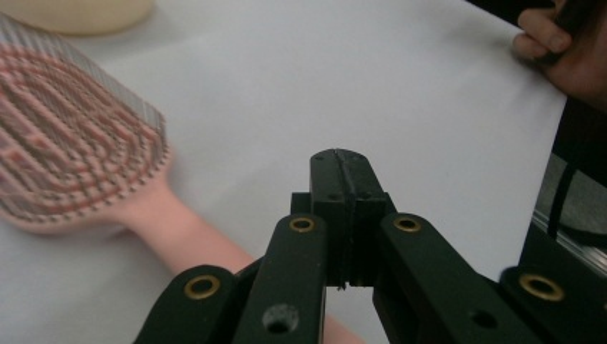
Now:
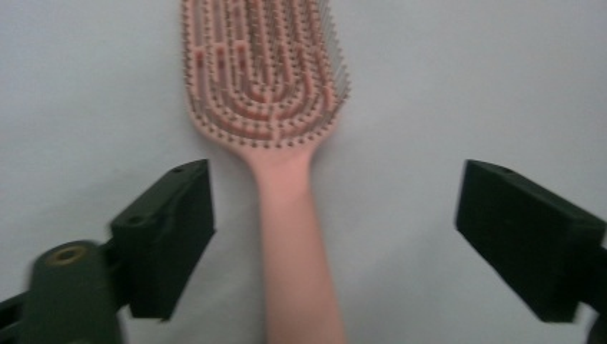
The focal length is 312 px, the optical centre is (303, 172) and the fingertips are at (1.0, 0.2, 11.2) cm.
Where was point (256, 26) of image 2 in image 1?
[41, 115]
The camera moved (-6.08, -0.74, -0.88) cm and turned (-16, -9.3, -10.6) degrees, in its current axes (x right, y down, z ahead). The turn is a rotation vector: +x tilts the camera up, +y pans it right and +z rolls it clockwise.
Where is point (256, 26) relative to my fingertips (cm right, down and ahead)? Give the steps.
Same point in image 1: (41, 115)
Lens distortion: small
Corrected for the turn = (41, 115) rotated by (16, 9.3, 10.6) degrees = (117, -14)
Parallax in x = 117 - 256 = -139 px
Pixels from centre = 117 - 303 = -186 px
Depth = (focal length * move right - pixels from centre * move ahead) / parallax = (312 * (-6.08) - (-186) * (-0.88)) / (-139) = (-1896.96 - 163.68) / (-139) = -2060.64 / (-139) = 14.8 cm
Right of the camera = (x - centre x) * depth / focal length = (256 - 303) * 14.8 / 312 = -2.2 cm
Down from the camera = (y - centre y) * depth / focal length = (26 - 172) * 14.8 / 312 = -6.9 cm
Offset = (right, down, depth) - fingertips = (-2.2, -6.9, 14.8) - (1.0, 0.2, 11.2) = (-3.2, -7.1, 3.6) cm
Between the fingers? no
